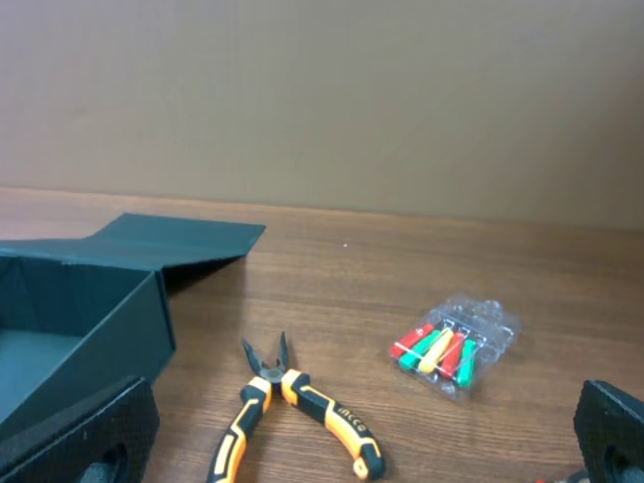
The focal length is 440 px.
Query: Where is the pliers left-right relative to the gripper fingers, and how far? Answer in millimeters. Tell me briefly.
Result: 67 millimetres left.
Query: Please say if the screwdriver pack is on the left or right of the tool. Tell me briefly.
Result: Right.
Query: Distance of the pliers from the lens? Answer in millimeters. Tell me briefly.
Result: I'd estimate 320 millimetres.
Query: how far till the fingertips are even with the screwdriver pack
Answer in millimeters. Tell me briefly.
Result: It's 220 millimetres.
